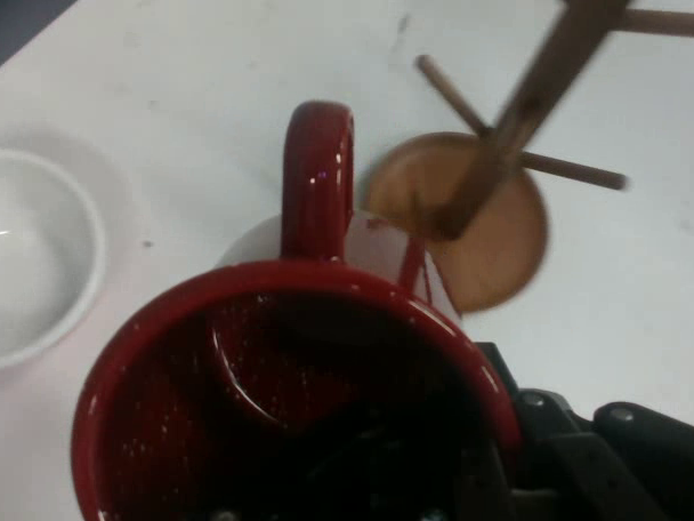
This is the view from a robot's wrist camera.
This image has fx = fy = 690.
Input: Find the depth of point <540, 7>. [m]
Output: 0.606
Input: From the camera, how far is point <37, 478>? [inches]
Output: 17.9
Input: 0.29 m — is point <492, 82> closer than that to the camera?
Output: no
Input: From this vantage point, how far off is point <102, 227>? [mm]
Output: 467
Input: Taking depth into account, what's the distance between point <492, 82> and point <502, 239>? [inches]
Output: 5.7
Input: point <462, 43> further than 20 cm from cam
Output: yes
